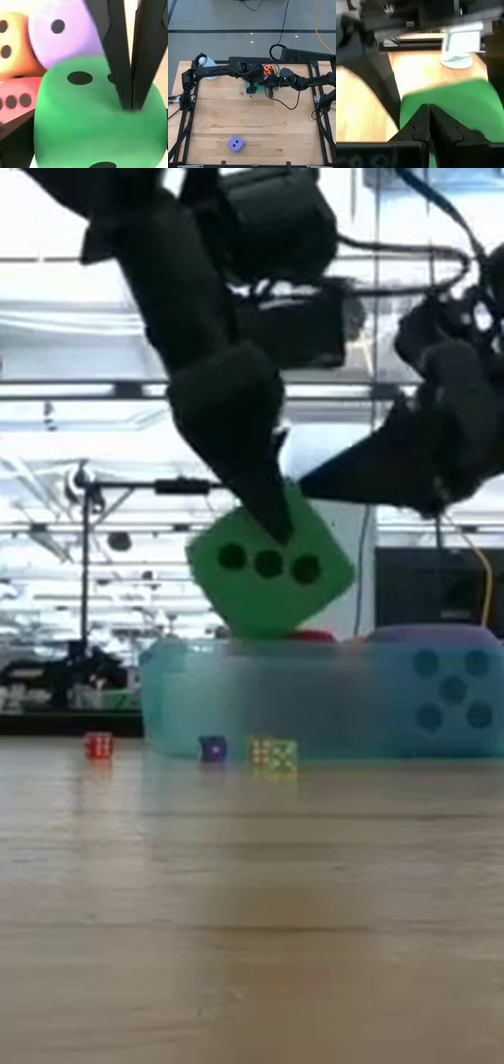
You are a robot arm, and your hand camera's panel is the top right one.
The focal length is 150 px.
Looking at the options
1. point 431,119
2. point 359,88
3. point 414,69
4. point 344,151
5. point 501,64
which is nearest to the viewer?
point 344,151

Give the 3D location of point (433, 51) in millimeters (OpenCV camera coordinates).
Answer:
(39, -93, 436)

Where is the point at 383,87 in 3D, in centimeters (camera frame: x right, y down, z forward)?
(-3.0, 0.3, 12.2)

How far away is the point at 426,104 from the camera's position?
0.10 metres

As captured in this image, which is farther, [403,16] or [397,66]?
[397,66]

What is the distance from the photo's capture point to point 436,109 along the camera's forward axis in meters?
0.10

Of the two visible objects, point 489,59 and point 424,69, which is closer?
point 489,59

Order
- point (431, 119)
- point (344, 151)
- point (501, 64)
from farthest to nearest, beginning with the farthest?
1. point (501, 64)
2. point (431, 119)
3. point (344, 151)

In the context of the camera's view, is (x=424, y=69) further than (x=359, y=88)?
Yes

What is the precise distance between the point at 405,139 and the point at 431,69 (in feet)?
1.05

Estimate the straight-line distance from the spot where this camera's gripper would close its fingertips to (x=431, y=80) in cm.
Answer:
23.5

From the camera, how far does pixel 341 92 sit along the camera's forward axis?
0.993 ft

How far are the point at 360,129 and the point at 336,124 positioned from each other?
0.142ft

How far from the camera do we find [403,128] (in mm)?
69

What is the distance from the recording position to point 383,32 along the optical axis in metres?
0.11

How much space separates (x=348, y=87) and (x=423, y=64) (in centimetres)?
18.7

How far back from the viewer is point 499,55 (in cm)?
11.4

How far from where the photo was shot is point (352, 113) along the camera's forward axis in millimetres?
268

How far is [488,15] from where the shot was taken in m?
0.10

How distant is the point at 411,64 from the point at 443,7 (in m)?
0.29

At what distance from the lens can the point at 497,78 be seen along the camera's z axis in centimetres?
12.2

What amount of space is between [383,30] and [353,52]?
0.086 feet

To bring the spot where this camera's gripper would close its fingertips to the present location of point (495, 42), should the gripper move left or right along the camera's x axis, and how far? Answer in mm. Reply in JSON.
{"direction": "right", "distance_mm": 50}

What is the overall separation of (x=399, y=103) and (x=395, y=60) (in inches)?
10.80

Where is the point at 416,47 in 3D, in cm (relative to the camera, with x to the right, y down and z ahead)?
(-1.1, -11.0, 44.8)

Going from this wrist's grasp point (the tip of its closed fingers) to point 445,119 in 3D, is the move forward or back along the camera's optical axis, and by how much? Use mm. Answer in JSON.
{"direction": "back", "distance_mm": 30}

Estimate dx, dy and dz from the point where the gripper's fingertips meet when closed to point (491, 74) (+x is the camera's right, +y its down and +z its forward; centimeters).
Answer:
(5.3, -2.7, 1.8)
